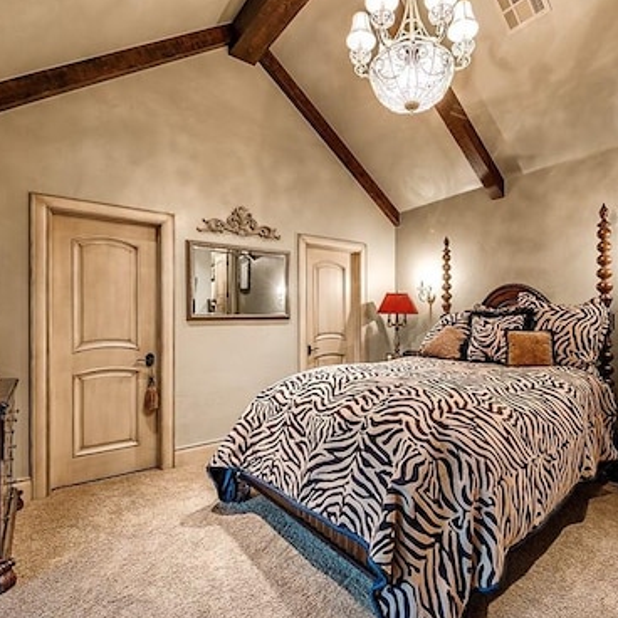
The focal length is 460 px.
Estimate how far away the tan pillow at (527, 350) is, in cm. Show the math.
Edges: (506, 348), (553, 348)
Actual size ≈ 35.1 cm
Size in pixels = 553 − 506 = 47 px
Depth = focal length × actual size / size in pixels = 460 × 35.1 / 47 = 343.5 cm
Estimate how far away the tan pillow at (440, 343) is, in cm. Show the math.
Edges: (419, 350), (463, 350)
Actual size ≈ 37.9 cm
Size in pixels = 463 − 419 = 44 px
Depth = focal length × actual size / size in pixels = 460 × 37.9 / 44 = 396.2 cm
